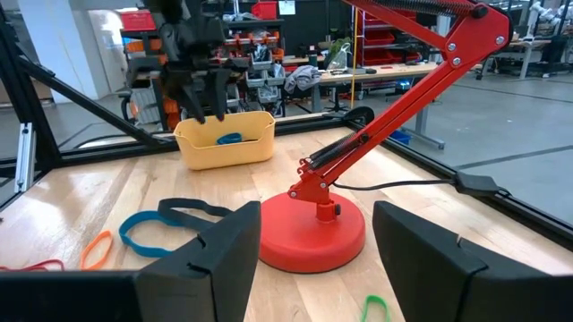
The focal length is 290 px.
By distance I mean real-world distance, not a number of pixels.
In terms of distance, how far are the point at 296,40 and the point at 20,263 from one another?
3380 millimetres

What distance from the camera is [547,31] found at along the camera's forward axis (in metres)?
4.775

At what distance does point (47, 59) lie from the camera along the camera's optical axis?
166.32 inches

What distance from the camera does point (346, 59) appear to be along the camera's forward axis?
349.0 cm

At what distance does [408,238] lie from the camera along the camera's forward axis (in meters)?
0.080

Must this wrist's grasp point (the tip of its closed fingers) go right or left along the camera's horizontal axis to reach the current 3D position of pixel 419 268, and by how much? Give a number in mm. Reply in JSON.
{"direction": "right", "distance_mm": 24}

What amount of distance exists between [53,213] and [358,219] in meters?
0.480

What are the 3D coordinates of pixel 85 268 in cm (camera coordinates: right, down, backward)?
(-23.9, 12.6, -34.0)

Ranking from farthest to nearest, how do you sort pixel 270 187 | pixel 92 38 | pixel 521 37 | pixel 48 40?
pixel 521 37
pixel 92 38
pixel 48 40
pixel 270 187

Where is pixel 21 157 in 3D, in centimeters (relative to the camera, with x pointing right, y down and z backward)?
(-52.8, -0.8, -57.2)

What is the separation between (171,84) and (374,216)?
38.3 centimetres

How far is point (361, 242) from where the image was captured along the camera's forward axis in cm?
33.6

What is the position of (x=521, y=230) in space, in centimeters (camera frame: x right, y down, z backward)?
(28.5, 8.3, -35.1)

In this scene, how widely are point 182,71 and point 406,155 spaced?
1.425 ft

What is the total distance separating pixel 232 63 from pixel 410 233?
437mm

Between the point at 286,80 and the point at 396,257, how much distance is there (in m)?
2.263

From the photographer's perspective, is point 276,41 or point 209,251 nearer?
point 209,251

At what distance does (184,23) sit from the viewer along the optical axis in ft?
1.282

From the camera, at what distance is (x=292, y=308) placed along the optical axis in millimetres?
274

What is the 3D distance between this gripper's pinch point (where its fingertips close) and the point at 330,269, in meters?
0.231

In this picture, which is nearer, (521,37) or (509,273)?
(509,273)

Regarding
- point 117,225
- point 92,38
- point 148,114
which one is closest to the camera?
point 117,225

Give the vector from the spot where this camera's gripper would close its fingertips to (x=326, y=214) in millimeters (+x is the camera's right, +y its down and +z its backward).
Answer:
(35, 43, -236)

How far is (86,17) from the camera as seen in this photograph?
4.439 metres

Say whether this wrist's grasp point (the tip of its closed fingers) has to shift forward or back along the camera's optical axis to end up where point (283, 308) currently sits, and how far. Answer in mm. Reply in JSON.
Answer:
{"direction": "forward", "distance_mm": 165}

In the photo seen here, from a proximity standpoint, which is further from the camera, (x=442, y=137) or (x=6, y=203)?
(x=442, y=137)

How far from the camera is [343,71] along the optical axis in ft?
8.591
